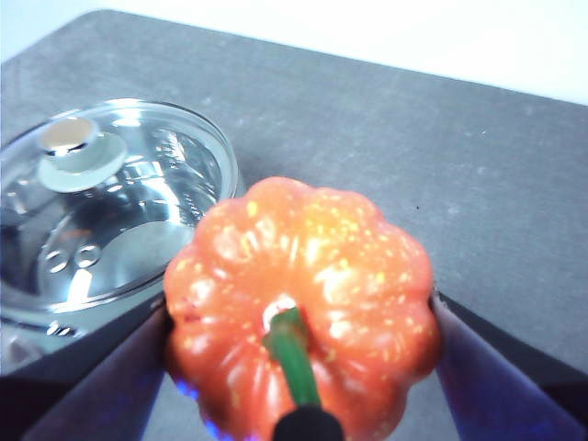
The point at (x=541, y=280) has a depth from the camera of 43 centimeters.
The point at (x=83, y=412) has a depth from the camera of 9 centimeters.
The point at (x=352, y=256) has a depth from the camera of 11 centimeters.
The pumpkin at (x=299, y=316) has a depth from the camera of 11 centimeters.
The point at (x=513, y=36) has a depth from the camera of 59 centimeters.
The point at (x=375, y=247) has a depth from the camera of 12 centimeters.
